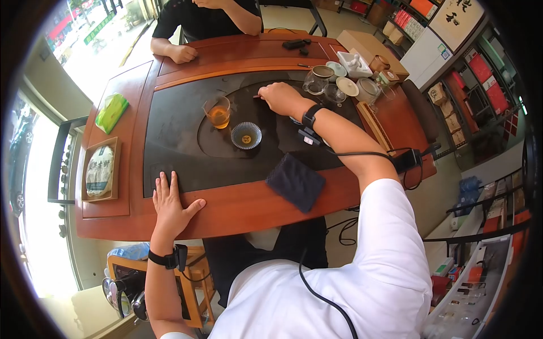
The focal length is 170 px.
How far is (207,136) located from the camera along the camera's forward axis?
1.609 ft

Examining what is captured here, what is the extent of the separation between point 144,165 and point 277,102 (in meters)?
0.436

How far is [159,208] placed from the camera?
14.57 inches

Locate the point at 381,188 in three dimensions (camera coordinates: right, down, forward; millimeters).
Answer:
(185, 34, 250)

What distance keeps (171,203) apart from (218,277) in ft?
1.097

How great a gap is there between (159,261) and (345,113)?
2.363 feet

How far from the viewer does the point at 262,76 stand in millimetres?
562

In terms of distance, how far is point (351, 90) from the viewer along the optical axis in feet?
1.728

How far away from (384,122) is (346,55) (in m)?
0.322

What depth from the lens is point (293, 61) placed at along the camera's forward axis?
615 mm

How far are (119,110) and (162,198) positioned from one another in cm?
41.2

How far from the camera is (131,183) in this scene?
39.7cm

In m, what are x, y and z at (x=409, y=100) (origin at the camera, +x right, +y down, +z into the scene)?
(0.775, -0.383, 0.691)

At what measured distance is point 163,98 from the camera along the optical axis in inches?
19.90

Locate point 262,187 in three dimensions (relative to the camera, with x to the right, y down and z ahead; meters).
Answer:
(-0.023, 0.048, 0.451)

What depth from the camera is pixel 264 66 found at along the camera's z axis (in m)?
0.585

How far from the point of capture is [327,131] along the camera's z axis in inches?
14.24

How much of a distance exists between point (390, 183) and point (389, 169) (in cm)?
4.3
